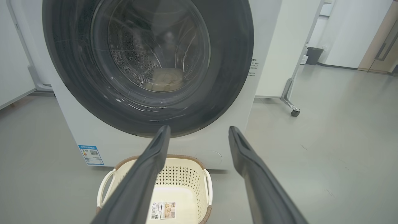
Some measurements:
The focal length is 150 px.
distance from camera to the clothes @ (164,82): 50.1 cm
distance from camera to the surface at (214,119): 43.2 cm
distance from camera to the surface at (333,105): 133.3 cm
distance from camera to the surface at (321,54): 306.1 cm
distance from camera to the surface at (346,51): 288.8 cm
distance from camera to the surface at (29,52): 91.9 cm
